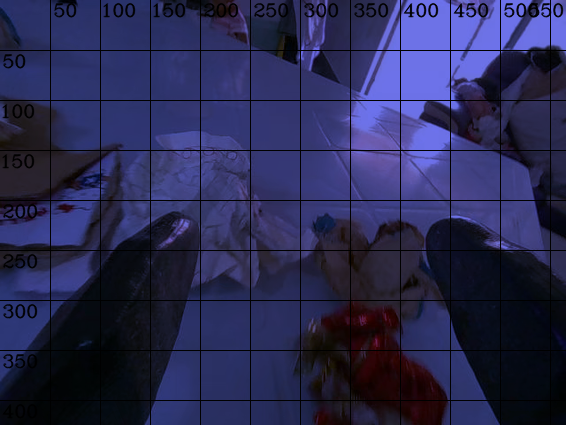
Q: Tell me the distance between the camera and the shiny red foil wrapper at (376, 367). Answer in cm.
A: about 13.8 cm
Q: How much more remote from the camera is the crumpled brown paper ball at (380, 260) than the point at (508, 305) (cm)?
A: about 13.3 cm
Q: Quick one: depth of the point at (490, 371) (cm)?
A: about 7.5 cm
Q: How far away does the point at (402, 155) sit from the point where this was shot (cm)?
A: about 45.6 cm
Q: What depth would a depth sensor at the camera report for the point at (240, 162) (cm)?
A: about 24.3 cm
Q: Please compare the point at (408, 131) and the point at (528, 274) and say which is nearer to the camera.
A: the point at (528, 274)
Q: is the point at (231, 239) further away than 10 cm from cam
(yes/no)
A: yes
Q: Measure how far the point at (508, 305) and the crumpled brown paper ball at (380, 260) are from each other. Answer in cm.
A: about 13.4 cm
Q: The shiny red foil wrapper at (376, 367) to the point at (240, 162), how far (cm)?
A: about 15.3 cm
